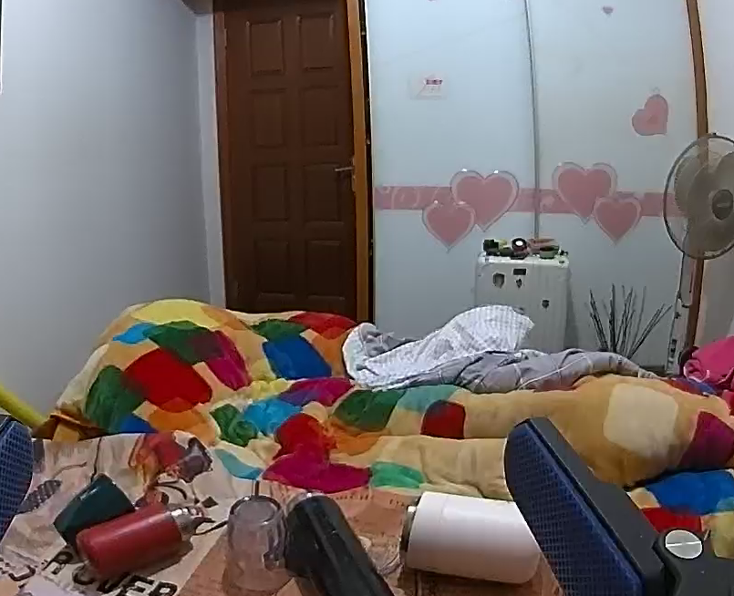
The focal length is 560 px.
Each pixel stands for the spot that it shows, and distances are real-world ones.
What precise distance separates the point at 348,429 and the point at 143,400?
385mm

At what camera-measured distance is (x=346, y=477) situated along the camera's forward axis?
0.879 m

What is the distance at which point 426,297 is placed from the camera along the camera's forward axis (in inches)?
96.48

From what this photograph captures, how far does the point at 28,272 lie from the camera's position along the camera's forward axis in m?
1.690

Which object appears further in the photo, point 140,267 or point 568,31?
point 140,267

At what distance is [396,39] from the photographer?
223.1 centimetres

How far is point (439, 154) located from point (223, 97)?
1.423 meters

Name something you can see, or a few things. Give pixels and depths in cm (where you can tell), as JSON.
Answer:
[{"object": "red bottle", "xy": [136, 533], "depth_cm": 52.5}, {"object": "dark green cup", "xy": [92, 503], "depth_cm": 54.7}, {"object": "black flask", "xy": [346, 572], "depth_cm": 47.4}, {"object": "white cup", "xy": [472, 536], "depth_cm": 50.4}, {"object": "clear glass", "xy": [255, 543]}]

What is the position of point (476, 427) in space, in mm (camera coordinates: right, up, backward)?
(197, -227, -966)

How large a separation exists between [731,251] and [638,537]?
90.87 inches

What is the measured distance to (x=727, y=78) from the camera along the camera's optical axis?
5.945 ft

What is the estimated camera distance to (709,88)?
198.6 centimetres

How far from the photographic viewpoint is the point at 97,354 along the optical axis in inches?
44.06

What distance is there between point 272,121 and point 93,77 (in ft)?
3.841

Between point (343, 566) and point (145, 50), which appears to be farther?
point (145, 50)

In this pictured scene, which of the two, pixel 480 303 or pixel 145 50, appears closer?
pixel 480 303

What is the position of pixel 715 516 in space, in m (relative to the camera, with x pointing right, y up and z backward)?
(0.531, -0.322, -0.675)

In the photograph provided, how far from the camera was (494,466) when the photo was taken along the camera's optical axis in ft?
2.766
